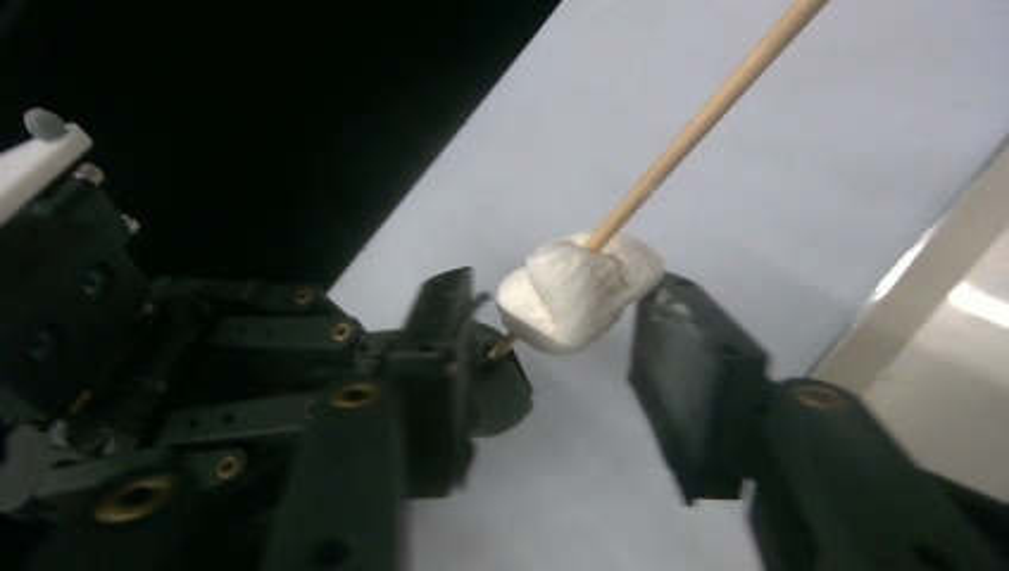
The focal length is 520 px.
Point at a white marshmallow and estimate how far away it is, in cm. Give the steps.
Pixel: (565, 293)
Edges: (519, 336), (627, 239)
Size in pixels = √((627 − 519)² + (336 − 239)²) = 145 px
Real size ≈ 2.6 cm
Distance from the camera = focal length × real size / size in pixels = 520 × 2.6 / 145 = 9.3 cm
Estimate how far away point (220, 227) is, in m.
0.747
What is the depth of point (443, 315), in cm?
9.0
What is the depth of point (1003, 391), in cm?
13.0
